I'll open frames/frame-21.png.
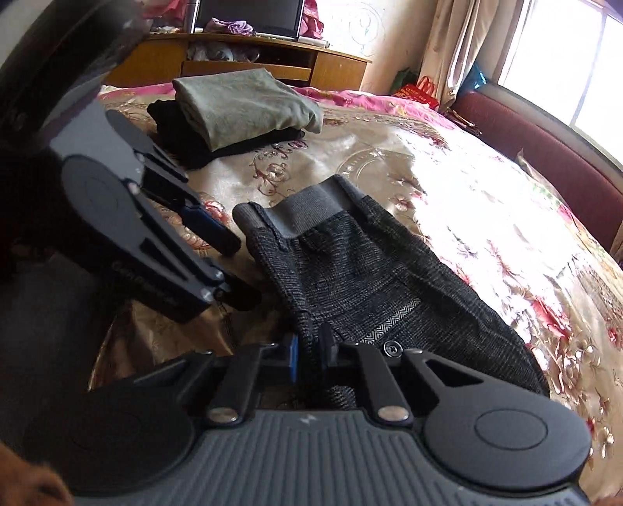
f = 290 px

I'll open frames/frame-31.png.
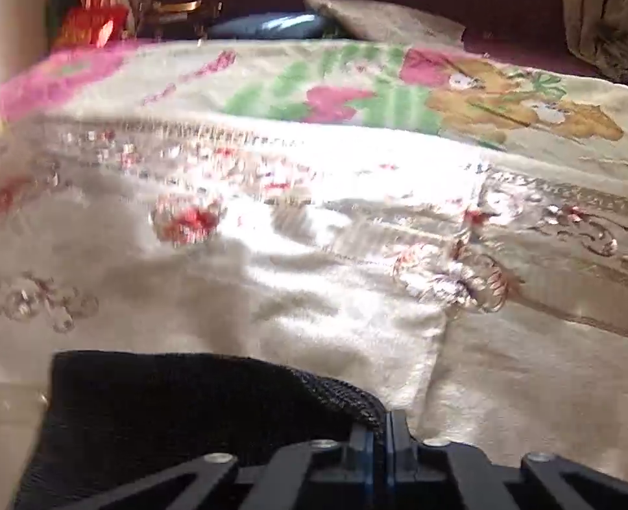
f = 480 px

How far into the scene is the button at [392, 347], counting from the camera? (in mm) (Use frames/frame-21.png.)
196 mm
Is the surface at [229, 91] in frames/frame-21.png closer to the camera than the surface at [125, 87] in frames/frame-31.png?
yes
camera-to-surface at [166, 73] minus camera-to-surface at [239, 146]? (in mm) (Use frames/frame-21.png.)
548 mm
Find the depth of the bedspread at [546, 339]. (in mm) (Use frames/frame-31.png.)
302 mm
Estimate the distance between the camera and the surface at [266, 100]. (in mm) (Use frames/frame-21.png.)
414 mm
